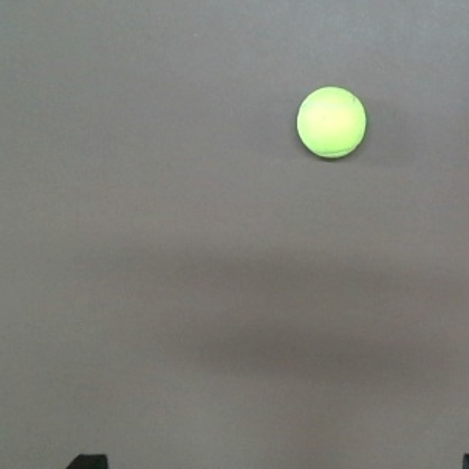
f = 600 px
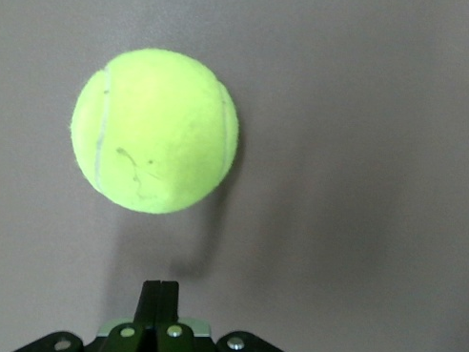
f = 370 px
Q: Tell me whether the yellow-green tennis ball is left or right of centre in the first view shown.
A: right
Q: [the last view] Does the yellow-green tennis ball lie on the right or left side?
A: left
